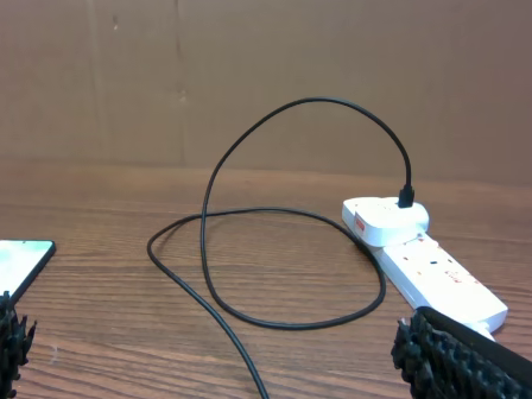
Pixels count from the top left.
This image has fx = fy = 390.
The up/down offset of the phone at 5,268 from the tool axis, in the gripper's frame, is 17.4 cm down.
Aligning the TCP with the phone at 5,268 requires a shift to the left.
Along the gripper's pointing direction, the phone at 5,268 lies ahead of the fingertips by 25.1 cm.
